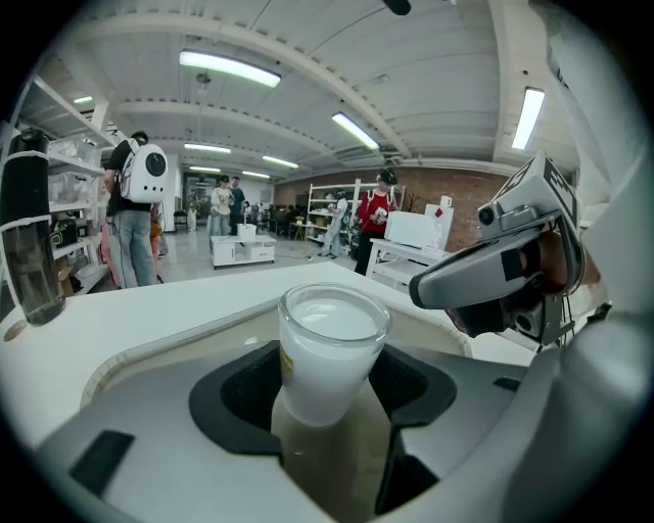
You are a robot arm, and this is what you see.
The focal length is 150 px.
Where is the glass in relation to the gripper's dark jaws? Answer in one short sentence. The glass is between the two dark jaws.
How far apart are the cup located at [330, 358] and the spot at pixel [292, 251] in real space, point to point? 3.65m
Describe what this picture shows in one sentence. A gripper is positioned around a glass at a white table, with another robotic gripper device on the right and people standing among shelves and tables in a large indoor workspace.
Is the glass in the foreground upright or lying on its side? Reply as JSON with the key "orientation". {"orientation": "upright"}
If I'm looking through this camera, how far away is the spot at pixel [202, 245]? 3.07m
